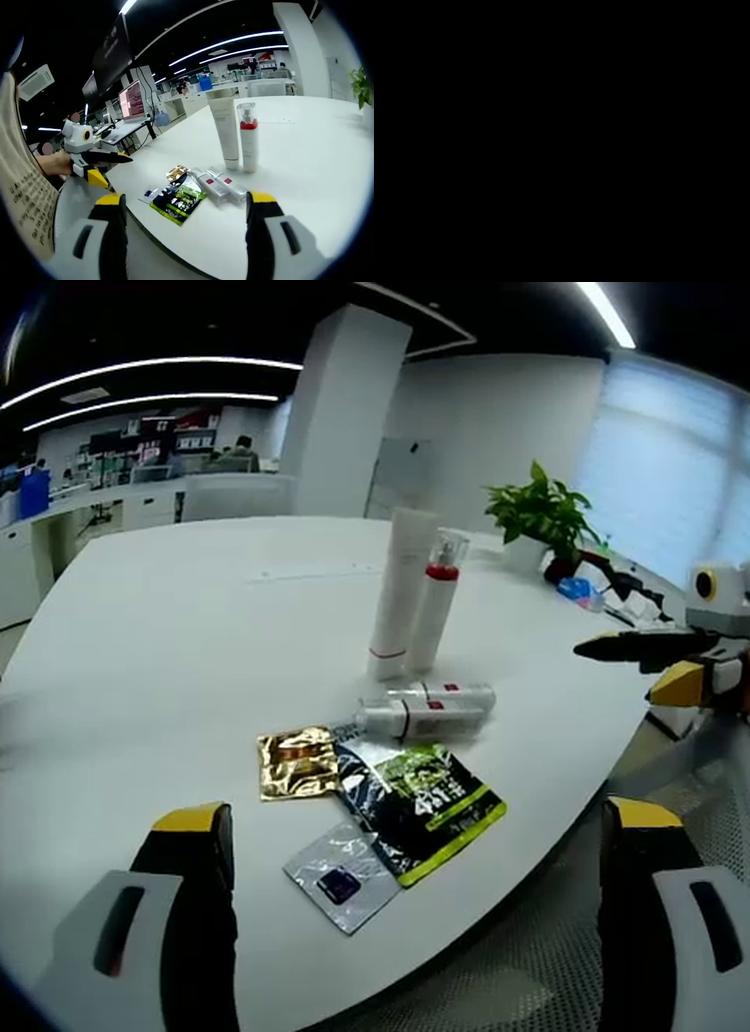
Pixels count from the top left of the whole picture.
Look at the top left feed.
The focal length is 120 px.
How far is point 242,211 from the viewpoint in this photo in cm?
18.6

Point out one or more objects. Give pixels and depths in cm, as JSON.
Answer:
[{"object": "tube", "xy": [224, 128], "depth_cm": 26.5}, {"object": "packet", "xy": [178, 199], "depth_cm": 26.6}]

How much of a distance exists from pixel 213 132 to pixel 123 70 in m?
0.528

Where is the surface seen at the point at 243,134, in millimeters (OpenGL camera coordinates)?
(121, 9, -238)

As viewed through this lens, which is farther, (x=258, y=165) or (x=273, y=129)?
(x=273, y=129)

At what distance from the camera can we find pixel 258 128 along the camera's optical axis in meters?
0.437

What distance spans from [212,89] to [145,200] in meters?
2.832

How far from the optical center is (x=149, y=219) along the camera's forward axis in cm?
23.0

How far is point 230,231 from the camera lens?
0.157 meters

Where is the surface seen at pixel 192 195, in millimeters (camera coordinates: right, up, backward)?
(15, -132, -265)

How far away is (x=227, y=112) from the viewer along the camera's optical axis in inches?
9.58

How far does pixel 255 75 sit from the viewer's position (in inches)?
99.03

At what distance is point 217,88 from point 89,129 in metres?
2.821

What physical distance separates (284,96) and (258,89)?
32.0 centimetres

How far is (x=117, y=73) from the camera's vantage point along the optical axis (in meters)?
0.502

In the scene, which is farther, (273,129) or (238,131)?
(238,131)

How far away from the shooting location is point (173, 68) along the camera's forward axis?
4889 millimetres

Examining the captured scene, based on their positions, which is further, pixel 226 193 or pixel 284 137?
pixel 284 137
